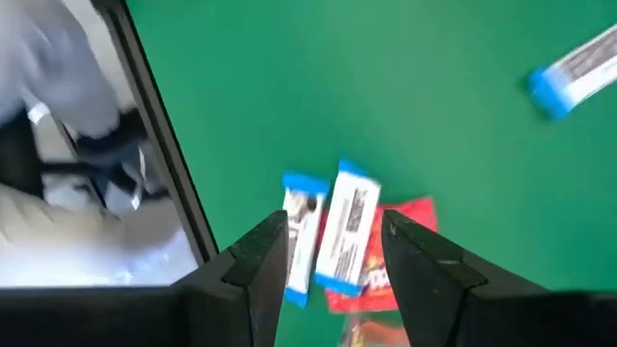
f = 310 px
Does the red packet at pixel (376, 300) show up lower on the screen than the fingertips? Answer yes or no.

Yes

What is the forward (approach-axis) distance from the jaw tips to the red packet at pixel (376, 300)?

Around 7.9 centimetres

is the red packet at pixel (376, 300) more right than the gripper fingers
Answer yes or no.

Yes

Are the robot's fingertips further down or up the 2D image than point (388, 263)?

Up

